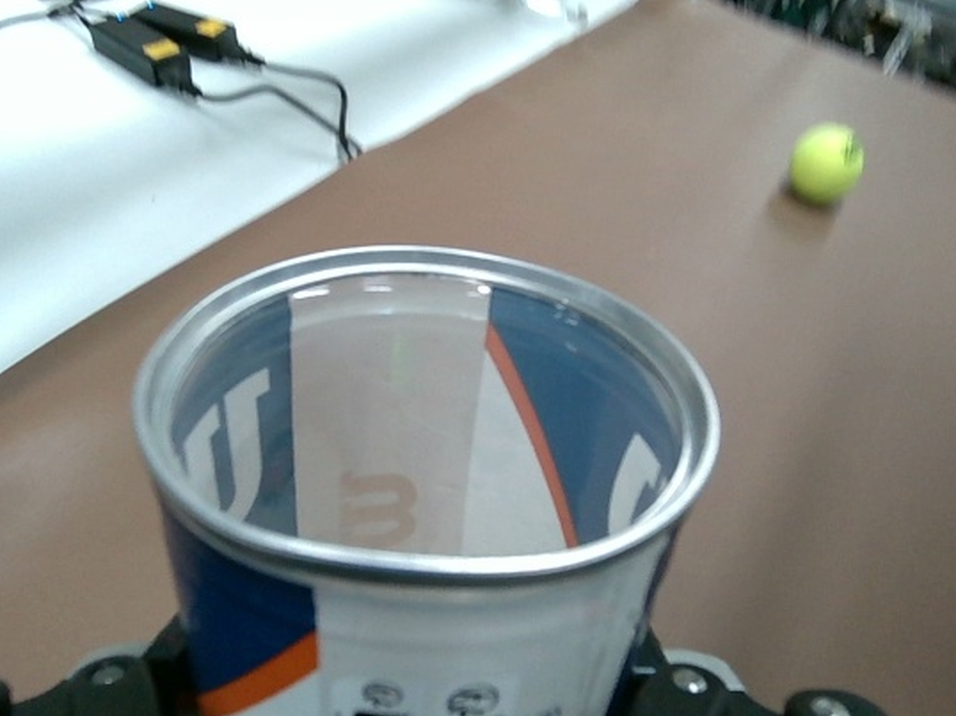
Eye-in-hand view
Input: Across, is the tennis ball at pixel 825,169 bigger than 20 centimeters? (yes/no)
Output: no
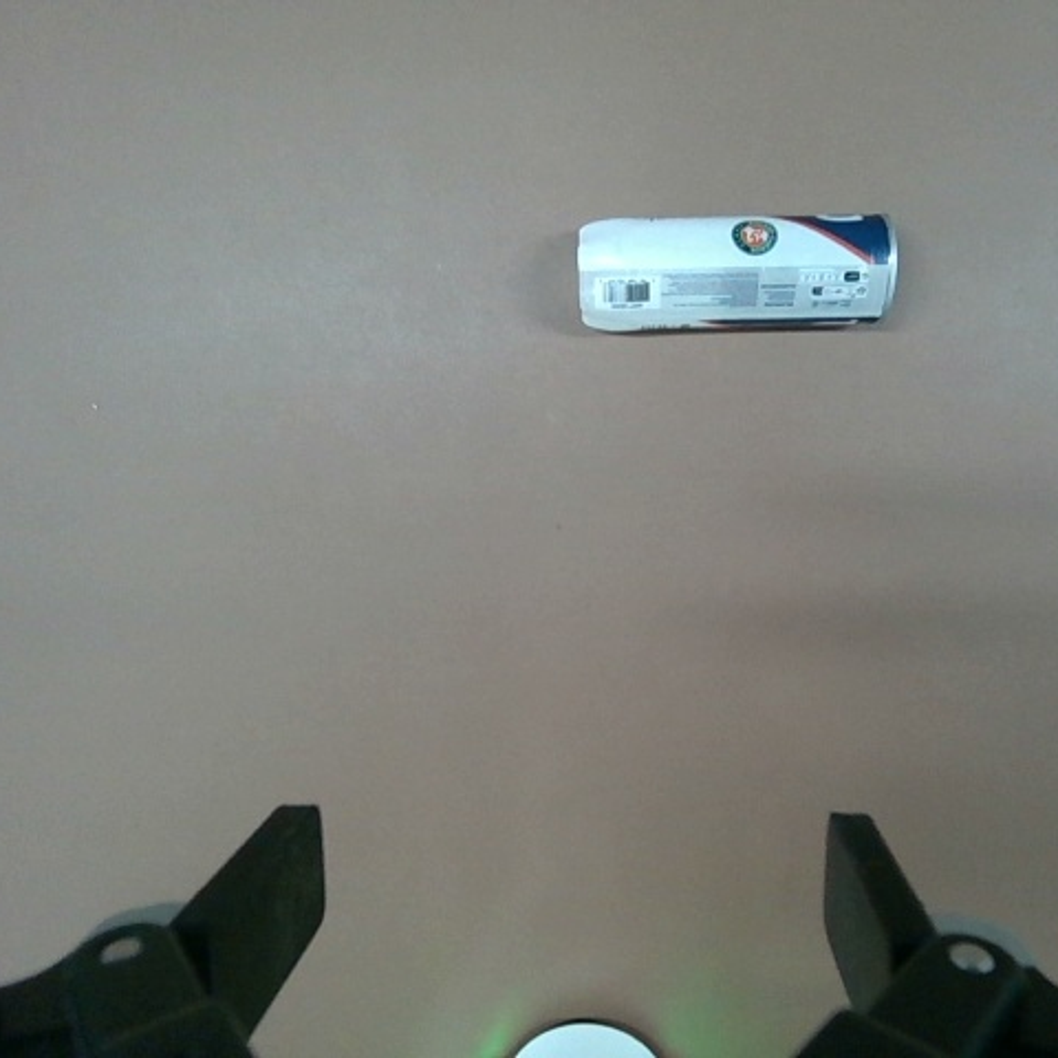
Input: Across, is the can at pixel 655,274 bigger than 20 centimeters? (yes/no)
Output: no
